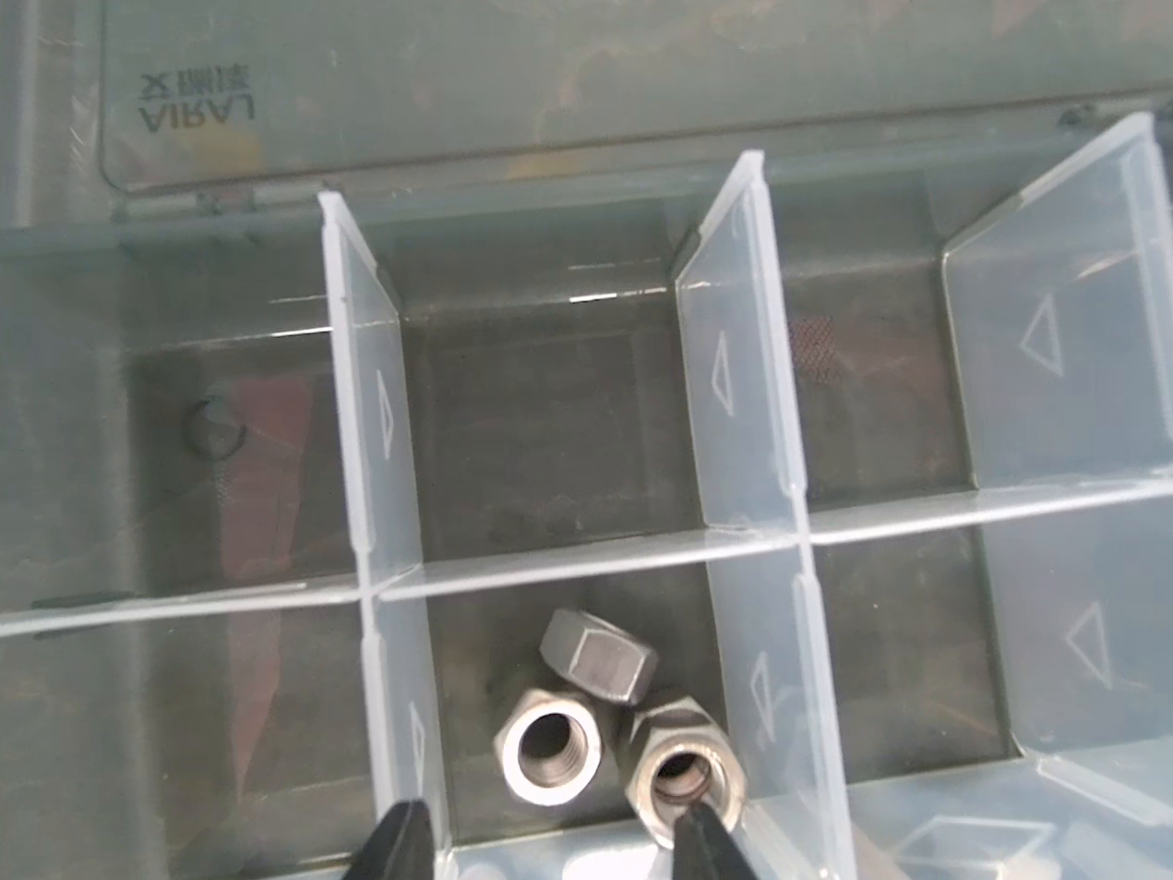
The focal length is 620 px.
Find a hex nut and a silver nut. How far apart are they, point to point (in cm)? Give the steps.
Hex nut: at (677, 759), depth ≈ 13.8 cm
Silver nut: at (592, 652), depth ≈ 14.0 cm
Offset in the image plane ≈ 2.9 cm
Depth offset = 14.0 - 13.8 = 0.2 cm
Straight-line distance = sqrt(offset in the image plane^2 + depth offset^2) = sqrt(2.9^2 + 0.2^2) = 2.9 cm
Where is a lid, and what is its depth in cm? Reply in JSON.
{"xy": [173, 82], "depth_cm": 14.4}
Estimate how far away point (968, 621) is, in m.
0.16
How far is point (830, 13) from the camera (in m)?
0.17
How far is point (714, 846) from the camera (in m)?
0.08
